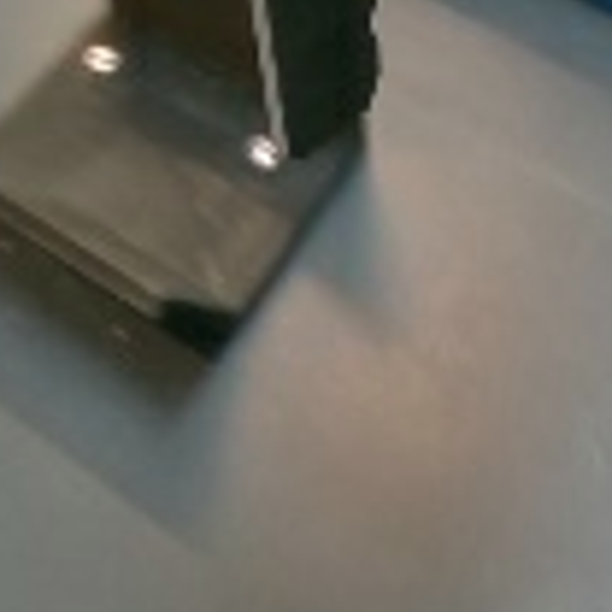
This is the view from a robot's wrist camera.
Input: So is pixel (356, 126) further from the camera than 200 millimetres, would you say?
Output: Yes.
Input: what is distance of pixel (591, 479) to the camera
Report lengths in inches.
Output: Pixel (591, 479) sits about 10.4 inches away.
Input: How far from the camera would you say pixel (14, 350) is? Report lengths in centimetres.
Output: Around 32.0 centimetres.
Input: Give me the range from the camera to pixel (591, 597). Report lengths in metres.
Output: Roughly 0.246 metres from the viewpoint.
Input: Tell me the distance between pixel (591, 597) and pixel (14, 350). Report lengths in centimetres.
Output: They're about 19.5 centimetres apart.
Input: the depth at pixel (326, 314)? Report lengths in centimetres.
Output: Close to 31.1 centimetres.
